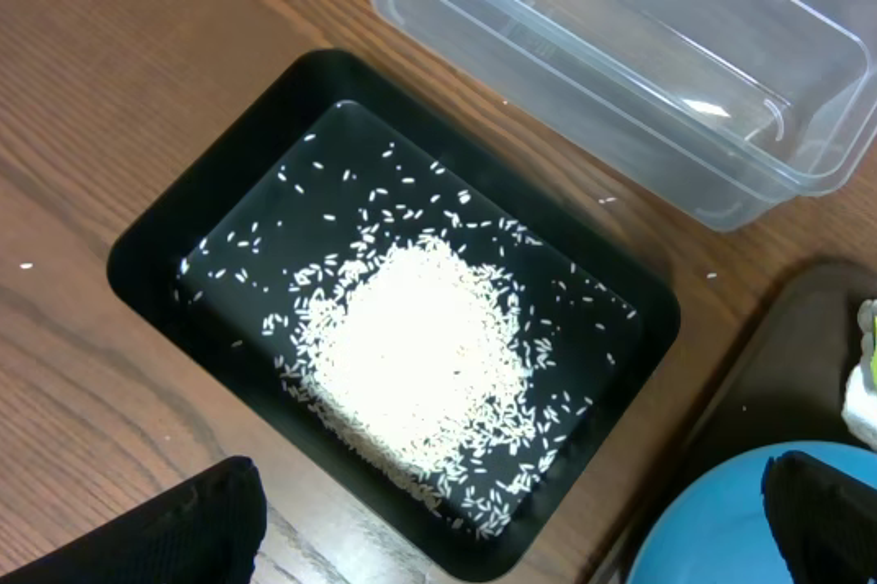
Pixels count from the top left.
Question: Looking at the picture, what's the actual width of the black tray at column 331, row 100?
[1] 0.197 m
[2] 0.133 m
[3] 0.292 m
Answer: 1

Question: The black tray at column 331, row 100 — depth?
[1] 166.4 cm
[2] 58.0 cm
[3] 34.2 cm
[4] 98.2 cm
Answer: 3

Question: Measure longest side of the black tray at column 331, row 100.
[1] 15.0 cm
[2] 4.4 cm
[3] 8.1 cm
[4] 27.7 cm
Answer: 4

